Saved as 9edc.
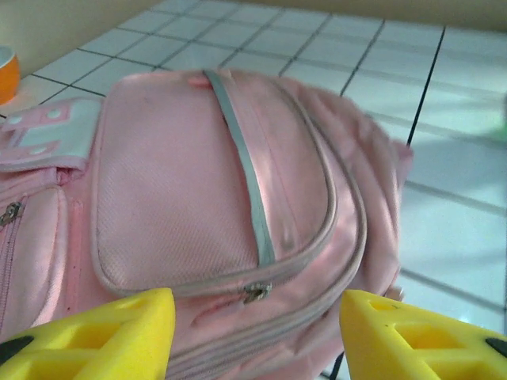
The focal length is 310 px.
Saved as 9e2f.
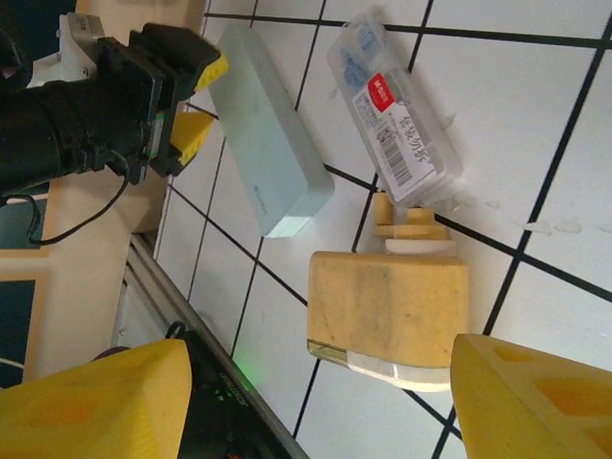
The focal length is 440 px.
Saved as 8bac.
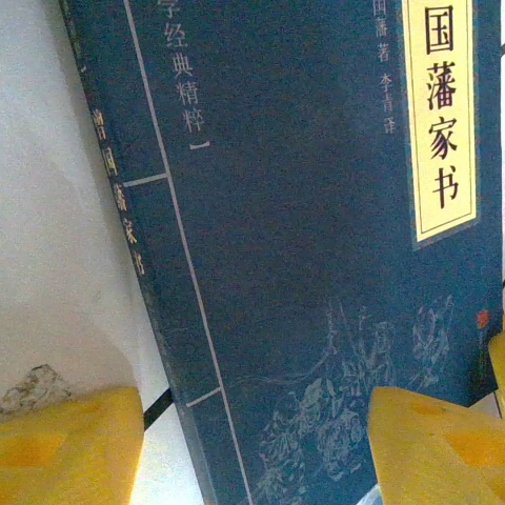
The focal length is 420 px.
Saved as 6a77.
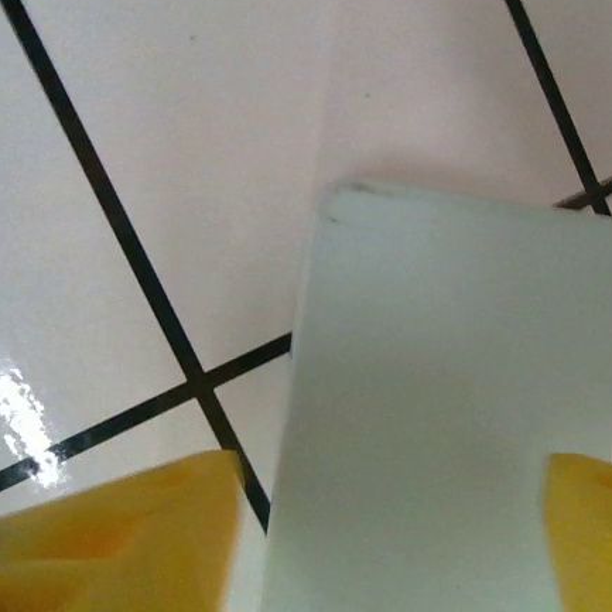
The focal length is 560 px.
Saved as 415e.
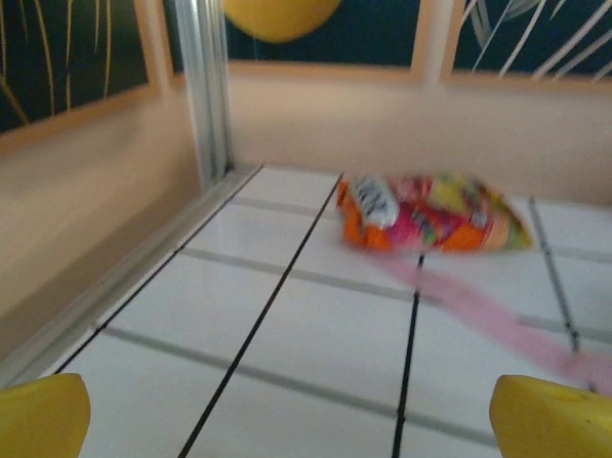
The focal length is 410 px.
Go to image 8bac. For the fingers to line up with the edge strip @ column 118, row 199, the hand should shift 1.0 inches left.
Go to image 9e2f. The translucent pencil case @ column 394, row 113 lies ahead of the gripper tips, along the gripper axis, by 6.9 inches.
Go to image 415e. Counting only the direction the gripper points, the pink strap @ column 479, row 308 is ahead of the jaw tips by 6.7 inches.
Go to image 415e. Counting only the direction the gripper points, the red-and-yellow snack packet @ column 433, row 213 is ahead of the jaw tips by 9.5 inches.
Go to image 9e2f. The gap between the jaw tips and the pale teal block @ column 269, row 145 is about 9.7 inches.
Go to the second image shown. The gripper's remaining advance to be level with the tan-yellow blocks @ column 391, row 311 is 3.7 inches.
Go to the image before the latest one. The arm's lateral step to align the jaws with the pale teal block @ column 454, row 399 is 0.5 inches right.
